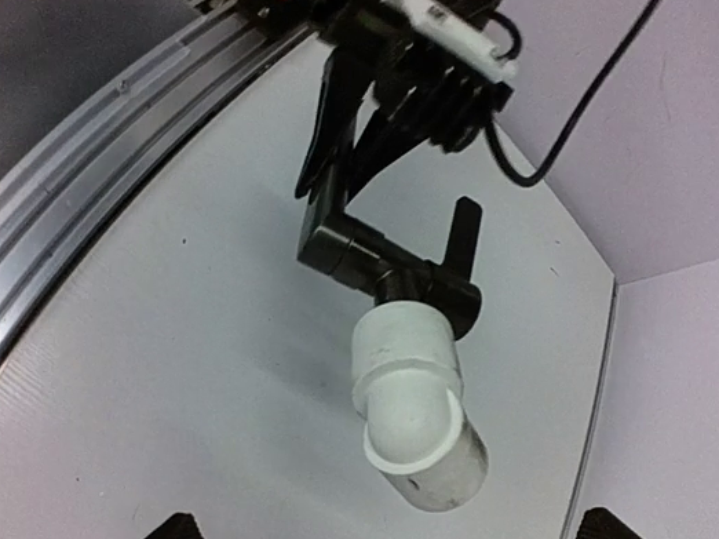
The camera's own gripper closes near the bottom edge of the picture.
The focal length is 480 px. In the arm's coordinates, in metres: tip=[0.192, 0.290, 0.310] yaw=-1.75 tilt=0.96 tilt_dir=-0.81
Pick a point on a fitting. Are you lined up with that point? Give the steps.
Fitting: at (415, 410)
Where the gripper would land, going straight down: (136, 445)
Gap right in the image ~ 0.023 m
Gap up in the image ~ 0.030 m
Image right, in the arm's axes = (cos(yaw), sin(yaw)) = (cos(-1.75), sin(-1.75)) = (-0.178, -0.984)
Image up, in the arm's axes = (-sin(yaw), cos(yaw)) = (0.984, -0.178)
Move = gap right * image right + gap up * image up = 0.023 * (-0.178, -0.984) + 0.030 * (0.984, -0.178) = (0.025, -0.028) m
Target = tip + move = (0.192, 0.290) + (0.025, -0.028) = (0.217, 0.262) m
Length of the move = sqrt(0.025**2 + (-0.028)**2) = 0.038 m
Lined up (within 0.02 m)? 0.038 >= 0.02, so no
